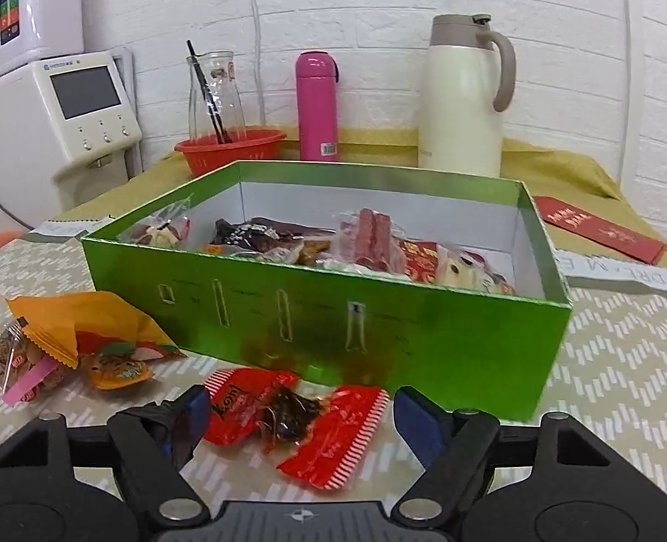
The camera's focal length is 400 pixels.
What's the camera depth reading for the spot at pixel (463, 176)?
(1) 13.1 inches
(2) 5.5 inches
(3) 20.2 inches
(4) 8.5 inches
Answer: (1) 13.1 inches
What's the camera depth reading for the green box @ (412, 340)?
(1) 31.0 inches
(2) 7.0 inches
(3) 14.7 inches
Answer: (2) 7.0 inches
What's the camera depth reading for the tablecloth @ (631, 373)?
(1) 1.9 inches
(2) 1.0 inches
(3) 7.9 inches
(4) 3.9 inches
Answer: (3) 7.9 inches
What's the camera depth reading for the spot at pixel (369, 399)?
(1) 3.9 inches
(2) 7.5 inches
Answer: (2) 7.5 inches
What's the camera depth reading for the spot at pixel (316, 32)?
(1) 24.4 inches
(2) 41.1 inches
Answer: (1) 24.4 inches
What's the camera depth reading for the spot at pixel (156, 450)?
(1) 4.8 inches
(2) 2.7 inches
Answer: (2) 2.7 inches
How do the spot at pixel (94, 243) and the spot at pixel (27, 117) compare, which is closer to the camera?
(1) the spot at pixel (27, 117)
(2) the spot at pixel (94, 243)
Answer: (2) the spot at pixel (94, 243)
